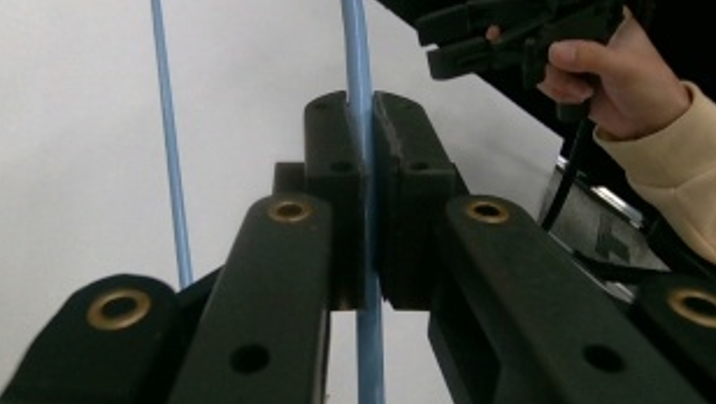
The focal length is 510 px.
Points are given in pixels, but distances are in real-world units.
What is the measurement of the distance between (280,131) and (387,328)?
0.17 m

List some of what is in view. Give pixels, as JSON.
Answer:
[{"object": "wire", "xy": [356, 103]}]

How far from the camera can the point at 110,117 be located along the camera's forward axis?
0.33 metres

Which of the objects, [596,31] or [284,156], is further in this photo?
[284,156]

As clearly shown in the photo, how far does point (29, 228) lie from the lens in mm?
271

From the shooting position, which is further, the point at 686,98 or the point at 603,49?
the point at 686,98

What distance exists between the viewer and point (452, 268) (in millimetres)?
77

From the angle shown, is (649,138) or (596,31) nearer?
(596,31)

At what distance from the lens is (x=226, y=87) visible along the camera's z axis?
0.40 meters

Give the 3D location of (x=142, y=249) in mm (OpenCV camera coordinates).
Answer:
(-129, 28, 295)

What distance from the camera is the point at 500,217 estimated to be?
80mm

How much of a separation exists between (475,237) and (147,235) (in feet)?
0.89

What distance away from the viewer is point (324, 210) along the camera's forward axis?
8.1 cm

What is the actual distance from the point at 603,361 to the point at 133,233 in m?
0.29

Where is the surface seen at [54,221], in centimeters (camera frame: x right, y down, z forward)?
(-17.5, 1.1, 28.0)

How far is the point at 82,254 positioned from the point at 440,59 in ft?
0.85

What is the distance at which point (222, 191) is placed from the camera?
0.34m

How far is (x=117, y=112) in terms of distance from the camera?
1.105ft
